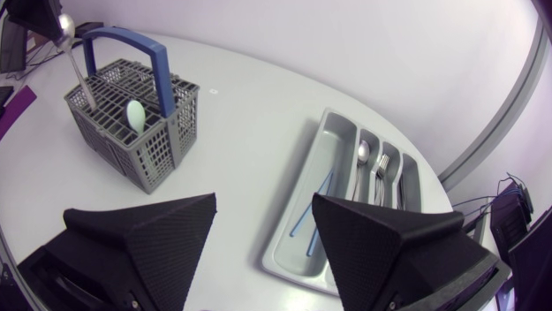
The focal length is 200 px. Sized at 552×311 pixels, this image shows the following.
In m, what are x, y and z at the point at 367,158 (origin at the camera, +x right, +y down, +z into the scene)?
(0.213, 0.009, 0.433)

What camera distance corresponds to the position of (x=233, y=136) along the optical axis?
38.9 centimetres

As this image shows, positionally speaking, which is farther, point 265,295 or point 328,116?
point 328,116

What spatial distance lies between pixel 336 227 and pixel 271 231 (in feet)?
0.745

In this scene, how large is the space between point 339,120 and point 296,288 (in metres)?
0.357

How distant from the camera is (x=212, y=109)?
42.0 centimetres

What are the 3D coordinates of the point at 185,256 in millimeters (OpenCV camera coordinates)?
(-38, 44, 72)

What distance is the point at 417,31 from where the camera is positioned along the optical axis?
422 millimetres

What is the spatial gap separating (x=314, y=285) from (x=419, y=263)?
23.5cm

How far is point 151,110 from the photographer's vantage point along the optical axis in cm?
21.9

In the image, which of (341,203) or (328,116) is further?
(328,116)

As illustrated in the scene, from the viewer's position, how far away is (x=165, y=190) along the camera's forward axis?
28.0 cm

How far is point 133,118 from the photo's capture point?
0.182 m

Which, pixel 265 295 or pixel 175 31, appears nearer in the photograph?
pixel 265 295

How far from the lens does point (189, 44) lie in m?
0.609

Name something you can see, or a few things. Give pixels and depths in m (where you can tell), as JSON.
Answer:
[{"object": "metal spoon", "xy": [75, 64]}, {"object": "grey drawer organizer", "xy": [298, 236], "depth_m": 0.294}, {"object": "grey cutlery basket", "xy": [125, 129], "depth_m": 0.187}]

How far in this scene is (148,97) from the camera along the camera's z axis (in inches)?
9.07

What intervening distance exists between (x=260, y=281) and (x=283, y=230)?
0.082 metres
